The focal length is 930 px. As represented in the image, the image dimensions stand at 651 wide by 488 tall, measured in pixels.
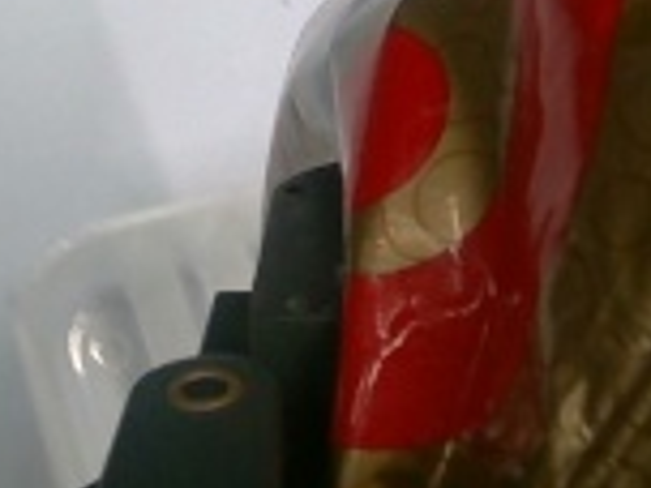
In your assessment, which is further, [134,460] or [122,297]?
[122,297]

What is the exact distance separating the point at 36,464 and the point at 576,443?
264 millimetres

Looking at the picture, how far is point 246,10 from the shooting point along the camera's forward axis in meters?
0.362

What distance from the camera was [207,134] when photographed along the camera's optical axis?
34.4 centimetres

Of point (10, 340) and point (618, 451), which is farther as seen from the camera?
point (10, 340)

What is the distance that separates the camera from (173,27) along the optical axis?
35.1cm

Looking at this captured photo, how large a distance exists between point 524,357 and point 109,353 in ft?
0.853

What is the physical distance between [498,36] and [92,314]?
260 mm

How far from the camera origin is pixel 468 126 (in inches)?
2.92

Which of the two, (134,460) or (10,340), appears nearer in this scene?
(134,460)

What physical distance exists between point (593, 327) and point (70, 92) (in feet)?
0.976

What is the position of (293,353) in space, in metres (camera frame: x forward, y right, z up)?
(0.085, -0.003, -0.010)

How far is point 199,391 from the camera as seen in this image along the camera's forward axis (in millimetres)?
80

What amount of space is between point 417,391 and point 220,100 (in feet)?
0.942

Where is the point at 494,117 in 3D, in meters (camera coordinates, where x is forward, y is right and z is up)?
(0.074, 0.014, 0.010)

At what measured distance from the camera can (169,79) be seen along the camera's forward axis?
345 millimetres

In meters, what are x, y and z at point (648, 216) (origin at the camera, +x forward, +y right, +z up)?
(0.060, 0.021, 0.002)

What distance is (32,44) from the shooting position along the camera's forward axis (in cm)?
33.3

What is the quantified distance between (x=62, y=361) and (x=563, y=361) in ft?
0.873

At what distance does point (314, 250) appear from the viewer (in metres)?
0.096

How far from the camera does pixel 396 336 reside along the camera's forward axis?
0.242 ft
